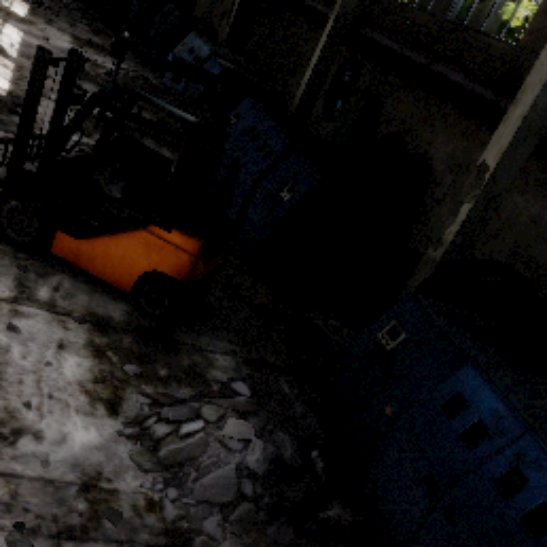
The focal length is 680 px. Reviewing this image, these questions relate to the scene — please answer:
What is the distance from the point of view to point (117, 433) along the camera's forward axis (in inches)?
240

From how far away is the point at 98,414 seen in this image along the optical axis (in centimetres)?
624

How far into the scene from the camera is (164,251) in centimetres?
805

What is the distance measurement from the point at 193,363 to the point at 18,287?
2127 mm

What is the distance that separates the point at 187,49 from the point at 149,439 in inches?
649

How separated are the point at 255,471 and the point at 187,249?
301 cm

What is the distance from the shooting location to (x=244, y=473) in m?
5.93

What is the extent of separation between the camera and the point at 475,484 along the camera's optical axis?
5.39 meters

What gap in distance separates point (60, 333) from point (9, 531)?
2.88 metres

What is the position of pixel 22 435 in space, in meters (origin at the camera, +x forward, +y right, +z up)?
(5.56, -2.11, -1.38)

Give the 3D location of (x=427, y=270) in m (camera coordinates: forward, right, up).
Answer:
(11.43, 2.56, -0.03)

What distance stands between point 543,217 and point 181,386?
9266 millimetres

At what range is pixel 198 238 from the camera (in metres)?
8.01

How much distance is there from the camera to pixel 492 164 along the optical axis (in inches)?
423

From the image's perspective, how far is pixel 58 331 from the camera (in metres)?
7.24

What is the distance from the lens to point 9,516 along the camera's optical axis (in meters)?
4.73

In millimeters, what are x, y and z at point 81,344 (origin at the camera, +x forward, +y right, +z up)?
(7204, -2036, -797)
